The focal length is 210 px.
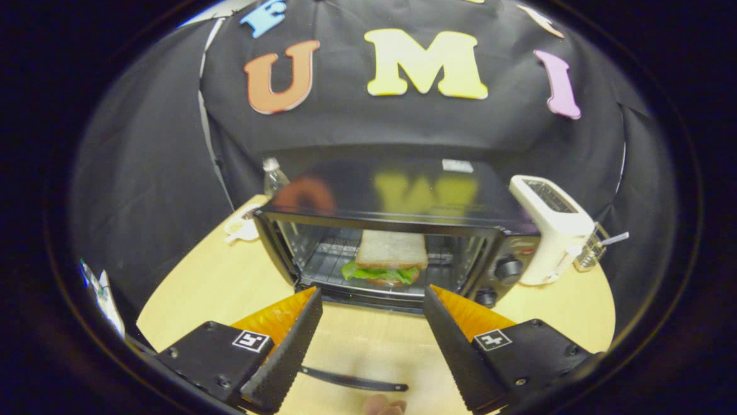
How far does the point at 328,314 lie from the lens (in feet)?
0.881

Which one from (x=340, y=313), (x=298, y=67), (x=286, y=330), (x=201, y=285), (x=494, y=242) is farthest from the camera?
(x=298, y=67)

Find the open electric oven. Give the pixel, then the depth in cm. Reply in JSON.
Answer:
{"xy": [395, 230], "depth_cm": 19.6}

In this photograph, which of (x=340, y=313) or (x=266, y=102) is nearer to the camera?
(x=340, y=313)

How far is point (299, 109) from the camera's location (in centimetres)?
54.5

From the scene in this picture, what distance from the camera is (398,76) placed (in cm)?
46.5

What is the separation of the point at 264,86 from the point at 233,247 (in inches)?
22.86

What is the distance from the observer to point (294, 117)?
55.7cm

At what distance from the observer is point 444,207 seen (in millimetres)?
212

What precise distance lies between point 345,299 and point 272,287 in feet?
0.536

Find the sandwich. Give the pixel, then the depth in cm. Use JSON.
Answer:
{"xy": [383, 263], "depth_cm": 30.3}

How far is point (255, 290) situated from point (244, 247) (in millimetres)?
184

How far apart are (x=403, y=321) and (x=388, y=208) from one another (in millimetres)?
194

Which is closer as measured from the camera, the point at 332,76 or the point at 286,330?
the point at 286,330

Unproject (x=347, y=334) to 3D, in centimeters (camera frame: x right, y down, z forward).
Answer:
(-2.9, 20.5, 23.6)

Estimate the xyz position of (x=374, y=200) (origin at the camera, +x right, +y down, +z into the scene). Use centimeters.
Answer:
(0.7, -0.9, 23.4)

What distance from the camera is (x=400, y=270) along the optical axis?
303 mm

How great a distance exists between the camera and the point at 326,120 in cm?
55.7

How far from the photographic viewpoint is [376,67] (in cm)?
46.0
